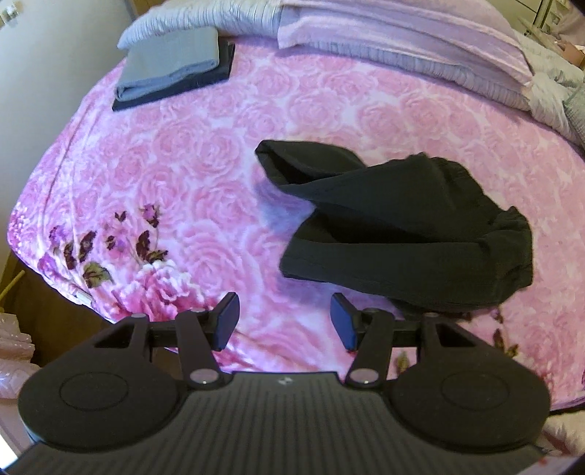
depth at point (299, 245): 37 cm.
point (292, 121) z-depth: 54 cm.
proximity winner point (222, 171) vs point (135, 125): Point (222, 171).
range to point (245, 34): 68 cm.
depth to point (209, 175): 49 cm.
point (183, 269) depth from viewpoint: 41 cm.
